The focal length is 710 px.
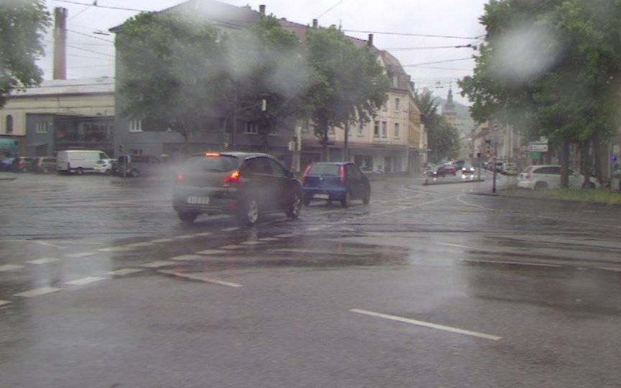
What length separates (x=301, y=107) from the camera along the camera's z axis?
65.2 metres

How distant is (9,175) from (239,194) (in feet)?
117

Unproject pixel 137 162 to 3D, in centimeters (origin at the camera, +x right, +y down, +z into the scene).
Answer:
(-1544, -268, 6326)

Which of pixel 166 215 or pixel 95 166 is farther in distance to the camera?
pixel 95 166

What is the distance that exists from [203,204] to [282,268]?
5911 millimetres

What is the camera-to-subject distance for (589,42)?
32800mm

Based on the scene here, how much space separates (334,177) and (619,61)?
19654mm

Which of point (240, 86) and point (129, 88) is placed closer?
point (129, 88)

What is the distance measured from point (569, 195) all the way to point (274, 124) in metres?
38.8

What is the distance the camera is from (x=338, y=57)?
69.1 meters

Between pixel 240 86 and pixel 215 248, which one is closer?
pixel 215 248

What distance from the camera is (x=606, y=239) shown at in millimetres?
13568

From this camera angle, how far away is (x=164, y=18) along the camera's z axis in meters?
57.0

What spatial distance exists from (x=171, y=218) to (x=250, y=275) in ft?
22.8

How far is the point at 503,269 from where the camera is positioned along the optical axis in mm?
9243

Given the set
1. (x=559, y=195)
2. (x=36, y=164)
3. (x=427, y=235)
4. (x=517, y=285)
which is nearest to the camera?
(x=517, y=285)

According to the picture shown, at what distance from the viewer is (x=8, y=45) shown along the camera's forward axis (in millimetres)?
55901

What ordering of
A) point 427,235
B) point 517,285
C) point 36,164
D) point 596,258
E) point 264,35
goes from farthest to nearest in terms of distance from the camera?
point 36,164, point 264,35, point 427,235, point 596,258, point 517,285

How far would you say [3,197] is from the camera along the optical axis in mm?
45722

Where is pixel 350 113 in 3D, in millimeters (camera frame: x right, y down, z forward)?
(4085, -7966, 72809)

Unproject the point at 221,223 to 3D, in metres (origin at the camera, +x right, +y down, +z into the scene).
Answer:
(-1.85, 0.57, 14.64)

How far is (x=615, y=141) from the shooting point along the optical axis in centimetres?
5590

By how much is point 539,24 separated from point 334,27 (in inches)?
1615
